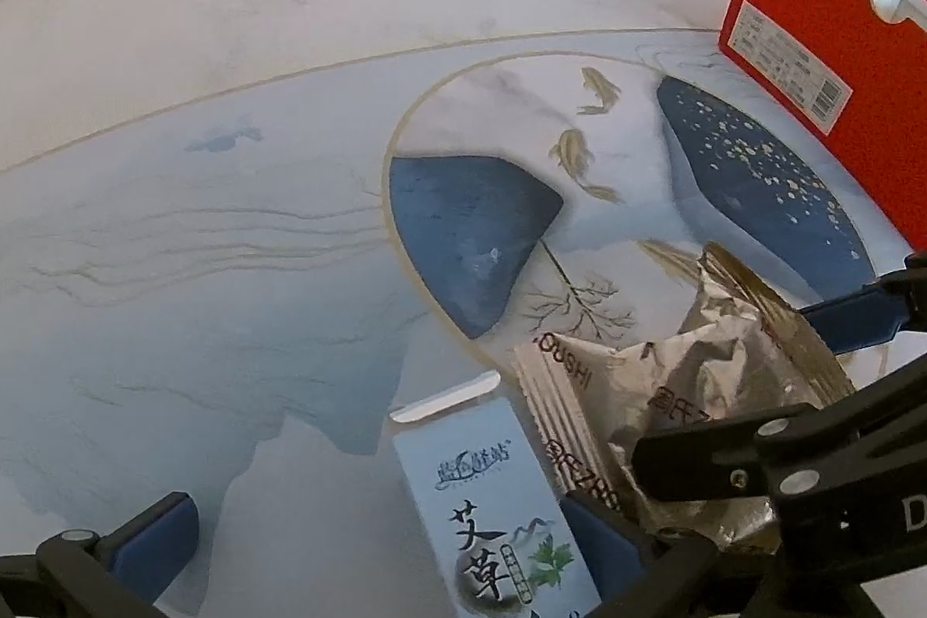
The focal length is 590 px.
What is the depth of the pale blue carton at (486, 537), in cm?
13.5
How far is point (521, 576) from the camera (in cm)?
11.9
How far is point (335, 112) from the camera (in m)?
0.255
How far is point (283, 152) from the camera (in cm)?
24.0
